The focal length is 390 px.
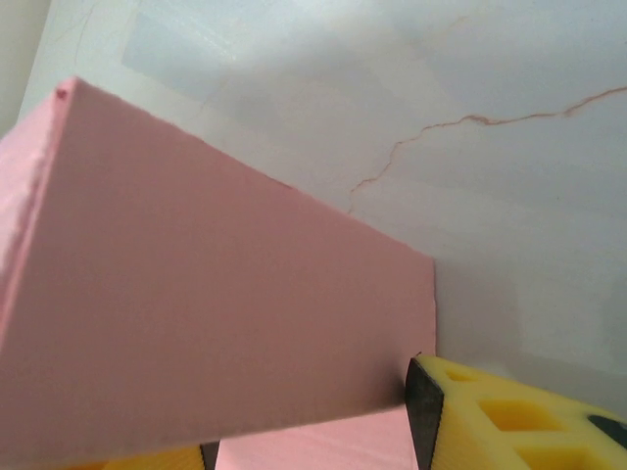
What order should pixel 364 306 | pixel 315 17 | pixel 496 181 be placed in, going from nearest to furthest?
pixel 364 306 < pixel 496 181 < pixel 315 17

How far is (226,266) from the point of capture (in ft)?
0.202

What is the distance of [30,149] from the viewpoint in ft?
0.156

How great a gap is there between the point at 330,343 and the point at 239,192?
0.035 m

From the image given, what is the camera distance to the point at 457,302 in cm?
10.9

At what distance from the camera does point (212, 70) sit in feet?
0.721

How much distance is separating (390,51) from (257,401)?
0.128 m

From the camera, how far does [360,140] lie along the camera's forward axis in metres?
0.142

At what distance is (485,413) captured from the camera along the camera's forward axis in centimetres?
7.0

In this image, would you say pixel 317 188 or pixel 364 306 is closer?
pixel 364 306

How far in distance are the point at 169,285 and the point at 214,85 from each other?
0.618ft

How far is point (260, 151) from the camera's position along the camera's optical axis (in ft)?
0.585

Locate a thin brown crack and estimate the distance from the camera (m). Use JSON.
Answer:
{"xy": [481, 120], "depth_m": 0.114}

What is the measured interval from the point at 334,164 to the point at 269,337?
0.094 metres

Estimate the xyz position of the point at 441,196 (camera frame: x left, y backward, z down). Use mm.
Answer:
(-40, -118, -12)

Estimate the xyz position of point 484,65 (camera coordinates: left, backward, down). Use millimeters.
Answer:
(-52, -116, -52)

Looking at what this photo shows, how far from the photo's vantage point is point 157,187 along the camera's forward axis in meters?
0.055
